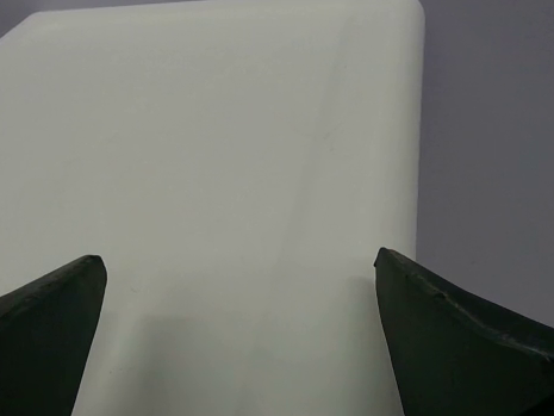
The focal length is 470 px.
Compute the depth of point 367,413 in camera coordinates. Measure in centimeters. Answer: 13.1
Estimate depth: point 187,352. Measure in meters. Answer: 0.153
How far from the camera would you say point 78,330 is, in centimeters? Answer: 12.4
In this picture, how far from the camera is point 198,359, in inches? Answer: 5.9
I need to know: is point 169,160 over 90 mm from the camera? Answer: Yep
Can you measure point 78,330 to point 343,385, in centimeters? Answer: 7.6
